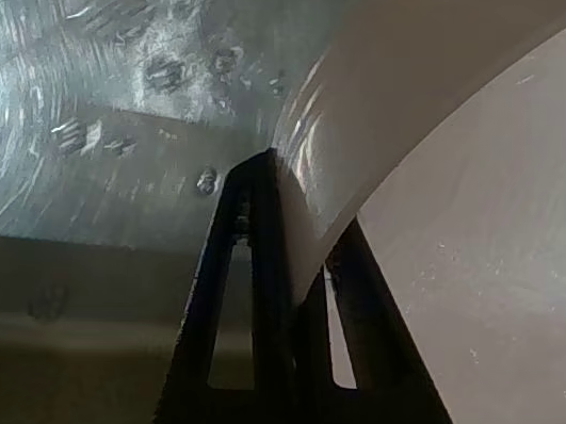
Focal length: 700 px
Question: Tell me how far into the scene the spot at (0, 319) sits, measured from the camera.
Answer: Close to 31.4 cm.

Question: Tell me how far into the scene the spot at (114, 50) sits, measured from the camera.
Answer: Close to 28.4 cm.

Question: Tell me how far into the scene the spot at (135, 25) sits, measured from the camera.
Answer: Close to 28.3 cm.

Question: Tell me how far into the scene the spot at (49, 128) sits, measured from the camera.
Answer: Close to 28.7 cm.

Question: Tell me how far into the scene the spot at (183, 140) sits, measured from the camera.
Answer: Close to 31.4 cm.

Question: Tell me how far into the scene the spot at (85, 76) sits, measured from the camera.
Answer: Close to 28.4 cm.

